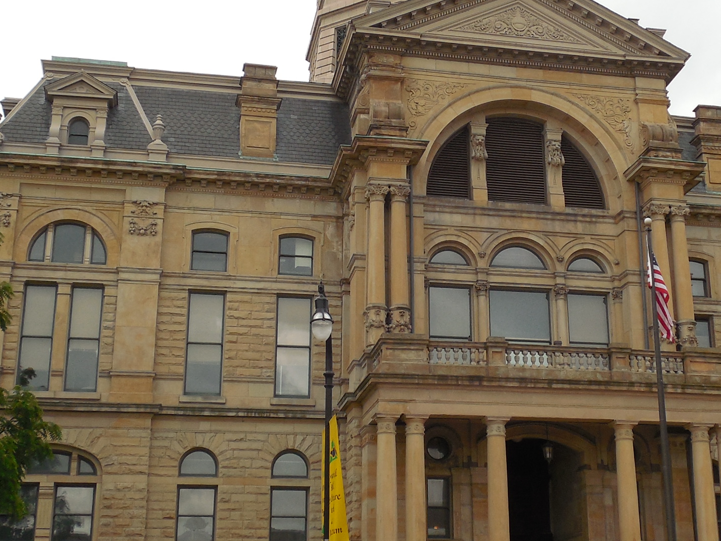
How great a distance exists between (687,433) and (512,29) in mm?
14192

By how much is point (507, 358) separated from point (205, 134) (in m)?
13.9

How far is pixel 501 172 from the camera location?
1519 inches

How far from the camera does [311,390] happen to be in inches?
1494

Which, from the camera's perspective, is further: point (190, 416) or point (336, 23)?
point (336, 23)

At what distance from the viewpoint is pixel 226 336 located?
37980 millimetres

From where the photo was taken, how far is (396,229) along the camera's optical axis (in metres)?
35.5

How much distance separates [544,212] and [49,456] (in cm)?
1758

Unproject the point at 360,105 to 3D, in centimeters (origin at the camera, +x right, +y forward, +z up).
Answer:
(3, 3750, 531)

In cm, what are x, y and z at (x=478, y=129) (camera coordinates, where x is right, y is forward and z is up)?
(390, 3815, 463)

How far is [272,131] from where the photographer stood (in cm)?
4058

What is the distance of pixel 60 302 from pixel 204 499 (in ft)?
25.2

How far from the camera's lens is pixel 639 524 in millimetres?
35162

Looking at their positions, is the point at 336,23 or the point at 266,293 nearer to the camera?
the point at 266,293

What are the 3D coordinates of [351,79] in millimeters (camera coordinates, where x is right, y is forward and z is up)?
(-282, 40287, 6598)

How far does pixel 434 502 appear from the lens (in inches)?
1390

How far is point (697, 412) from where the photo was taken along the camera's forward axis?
3360cm

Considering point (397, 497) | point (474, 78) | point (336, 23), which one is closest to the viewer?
point (397, 497)

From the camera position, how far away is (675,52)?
38.9 m

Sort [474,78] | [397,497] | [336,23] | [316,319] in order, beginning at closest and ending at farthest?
[316,319]
[397,497]
[474,78]
[336,23]

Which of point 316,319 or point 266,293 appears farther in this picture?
point 266,293

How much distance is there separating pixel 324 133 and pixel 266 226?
4.32 m

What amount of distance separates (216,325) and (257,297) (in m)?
1.57
